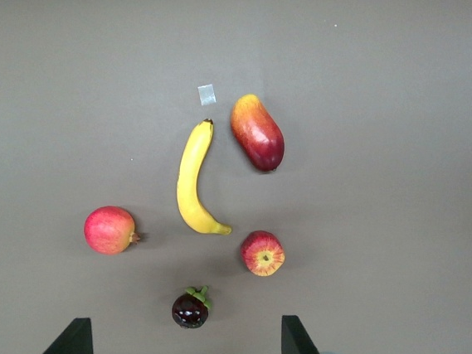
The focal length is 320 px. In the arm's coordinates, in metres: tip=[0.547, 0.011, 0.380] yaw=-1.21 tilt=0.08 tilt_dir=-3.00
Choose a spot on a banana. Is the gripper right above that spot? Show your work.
Banana: pixel (200, 220)
Spot straight below the gripper: (206, 202)
Gap right in the image: about -0.010 m
Gap up in the image: about -0.024 m
Image right, in the arm's axes = (cos(yaw), sin(yaw)) = (cos(-1.21), sin(-1.21)) = (0.353, -0.936)
Image up, in the arm's axes = (-sin(yaw), cos(yaw)) = (0.936, 0.353)
Move = gap right * image right + gap up * image up = -0.010 * (0.353, -0.936) + (-0.024) * (0.936, 0.353) = (-0.026, 0.001) m
Target = tip + move = (0.547, 0.011) + (-0.026, 0.001) = (0.521, 0.012) m
Distance to move = sqrt((-0.026)^2 + 0.001^2) = 0.026 m
Lined up (within 0.02 m)? 0.026 >= 0.02, so no
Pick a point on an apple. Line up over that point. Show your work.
Apple: pixel (260, 249)
Spot straight below the gripper: (206, 202)
Gap right in the image: about 0.083 m
Gap up in the image: about -0.064 m
Image right, in the arm's axes = (cos(yaw), sin(yaw)) = (cos(-1.21), sin(-1.21)) = (0.353, -0.936)
Image up, in the arm's axes = (-sin(yaw), cos(yaw)) = (0.936, 0.353)
Move = gap right * image right + gap up * image up = 0.083 * (0.353, -0.936) + (-0.064) * (0.936, 0.353) = (-0.031, -0.100) m
Target = tip + move = (0.547, 0.011) + (-0.031, -0.100) = (0.516, -0.089) m
Distance to move = sqrt((-0.031)^2 + (-0.100)^2) = 0.105 m
Lined up before moving (within 0.02 m)? 0.105 >= 0.02, so no
